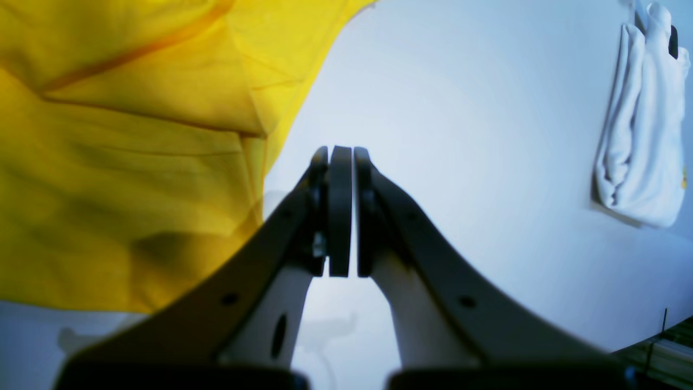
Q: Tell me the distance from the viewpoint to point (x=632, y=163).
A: 0.343 meters
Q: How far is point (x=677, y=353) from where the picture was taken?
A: 0.543 meters
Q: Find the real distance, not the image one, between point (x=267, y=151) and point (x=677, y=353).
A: 0.829 meters
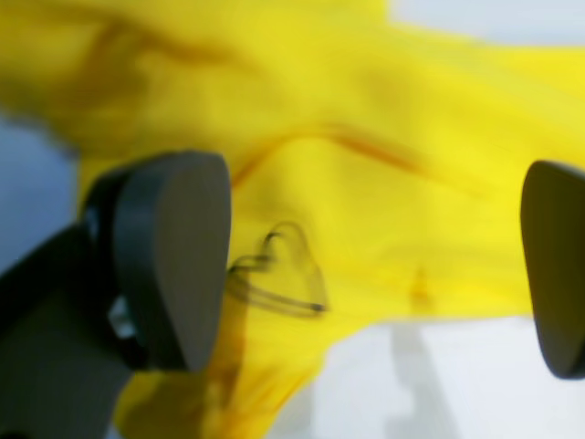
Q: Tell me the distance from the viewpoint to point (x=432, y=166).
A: 0.212 meters
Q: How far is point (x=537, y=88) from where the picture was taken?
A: 0.215 meters
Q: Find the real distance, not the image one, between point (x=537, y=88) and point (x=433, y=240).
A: 0.086 meters
